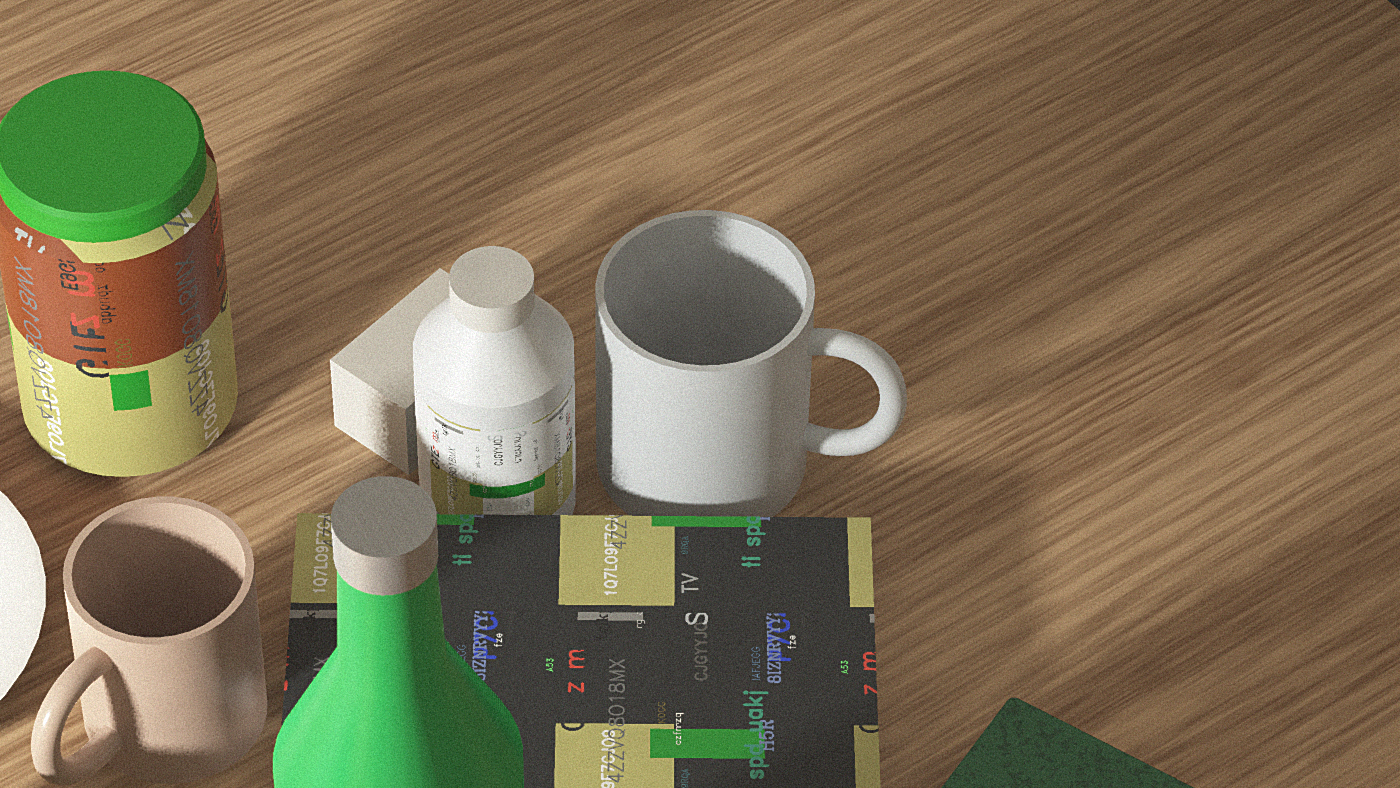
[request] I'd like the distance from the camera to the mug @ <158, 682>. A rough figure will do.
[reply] 152 centimetres
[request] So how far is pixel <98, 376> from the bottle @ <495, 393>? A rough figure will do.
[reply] 15 centimetres
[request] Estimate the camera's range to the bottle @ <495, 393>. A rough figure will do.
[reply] 157 centimetres
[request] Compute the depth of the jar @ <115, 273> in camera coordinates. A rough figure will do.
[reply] 156 centimetres
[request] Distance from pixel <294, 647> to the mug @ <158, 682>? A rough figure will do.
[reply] 7 centimetres
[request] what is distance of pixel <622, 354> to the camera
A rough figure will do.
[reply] 158 centimetres
